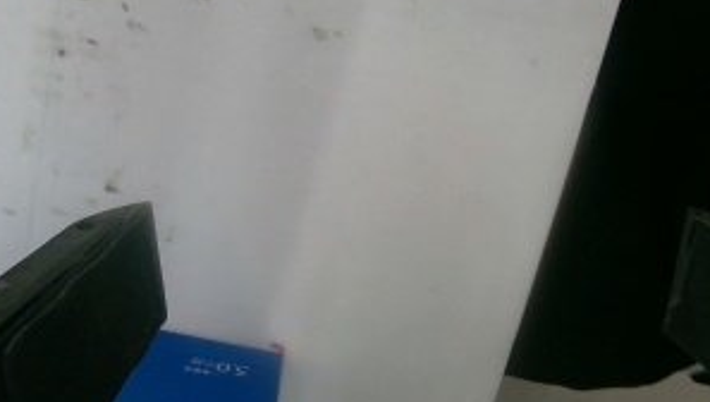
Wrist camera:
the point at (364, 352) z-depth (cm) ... 32
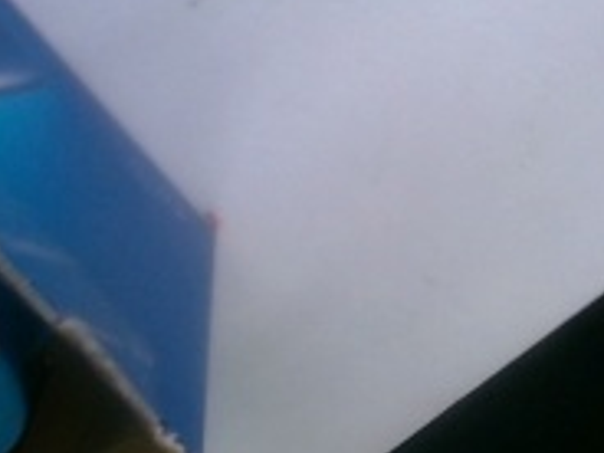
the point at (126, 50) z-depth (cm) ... 28
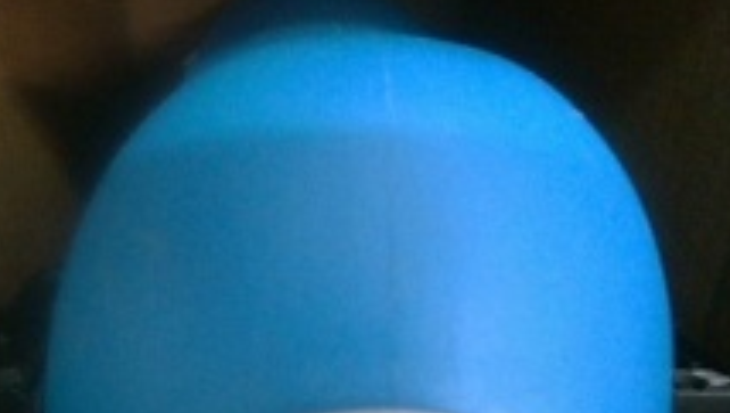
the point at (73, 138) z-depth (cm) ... 13
